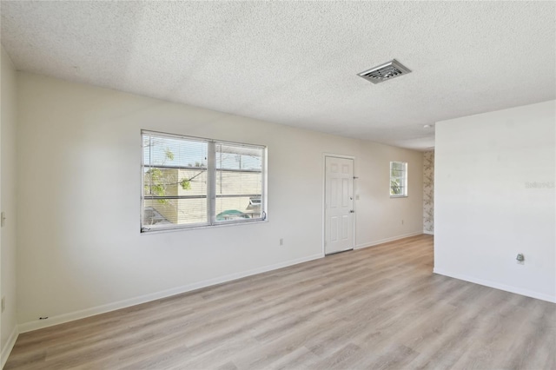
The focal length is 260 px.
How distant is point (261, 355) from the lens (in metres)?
2.13

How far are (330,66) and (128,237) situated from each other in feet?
9.35

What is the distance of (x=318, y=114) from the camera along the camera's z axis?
3838 mm

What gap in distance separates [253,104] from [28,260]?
288 cm

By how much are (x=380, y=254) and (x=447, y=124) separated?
275cm

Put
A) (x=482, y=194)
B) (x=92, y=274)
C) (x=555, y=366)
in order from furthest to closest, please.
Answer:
(x=482, y=194) > (x=92, y=274) > (x=555, y=366)

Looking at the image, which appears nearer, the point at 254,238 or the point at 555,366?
the point at 555,366

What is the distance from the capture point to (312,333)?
244 cm

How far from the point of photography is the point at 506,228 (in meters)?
3.51

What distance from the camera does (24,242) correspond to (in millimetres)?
2441

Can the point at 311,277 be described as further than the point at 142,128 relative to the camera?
Yes

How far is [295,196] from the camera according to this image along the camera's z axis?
4652 mm

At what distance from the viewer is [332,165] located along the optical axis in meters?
5.33

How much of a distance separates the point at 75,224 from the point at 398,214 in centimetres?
673

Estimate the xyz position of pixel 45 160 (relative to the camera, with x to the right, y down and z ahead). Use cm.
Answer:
(-229, -24, 254)

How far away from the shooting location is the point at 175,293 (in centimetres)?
331

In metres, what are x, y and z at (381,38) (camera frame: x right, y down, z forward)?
(0.75, -1.06, 1.87)

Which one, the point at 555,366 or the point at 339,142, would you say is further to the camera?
the point at 339,142

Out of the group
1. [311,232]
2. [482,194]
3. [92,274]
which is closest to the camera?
[92,274]

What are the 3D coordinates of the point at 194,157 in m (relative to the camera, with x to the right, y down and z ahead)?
(-1.15, -0.37, 3.52)

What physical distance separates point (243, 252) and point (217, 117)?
2.05m

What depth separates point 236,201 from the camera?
3947 millimetres

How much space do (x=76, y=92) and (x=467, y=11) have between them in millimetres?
3471
